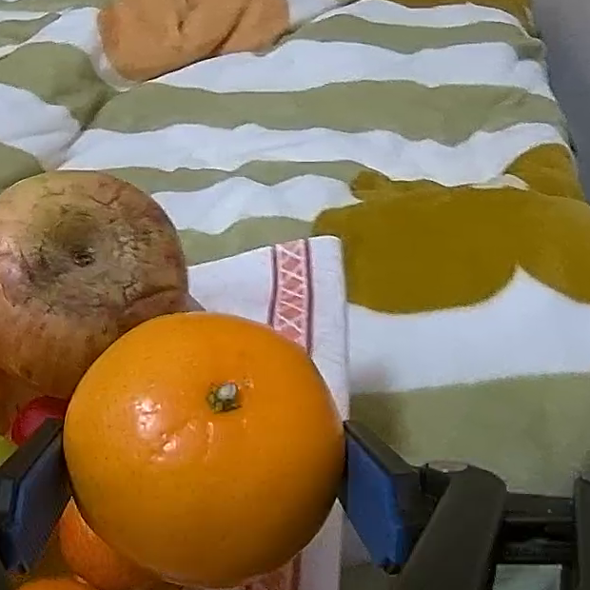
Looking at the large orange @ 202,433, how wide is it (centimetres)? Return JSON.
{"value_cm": 5.0}
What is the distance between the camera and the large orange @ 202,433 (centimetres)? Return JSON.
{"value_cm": 11.4}
